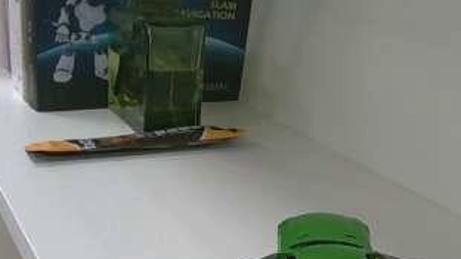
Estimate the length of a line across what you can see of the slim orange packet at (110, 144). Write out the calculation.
Actual span ~ 14.6 cm
Edge pixels: (27, 152), (236, 134)
Span in pixels = sqrt((236 - 27)**2 + (152 - 134)**2) = 210 px
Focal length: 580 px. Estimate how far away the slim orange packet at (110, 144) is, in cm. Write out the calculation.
Depth = focal length * actual span / span in pixels = 580 * 14.6 / 210 = 40.3 cm
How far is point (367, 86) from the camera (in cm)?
42.7
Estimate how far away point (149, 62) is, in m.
0.421
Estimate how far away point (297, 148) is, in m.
0.460
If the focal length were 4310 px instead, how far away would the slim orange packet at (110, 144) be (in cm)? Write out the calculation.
Depth = focal length * actual span / span in pixels = 4310 * 14.6 / 210 = 299.6 cm
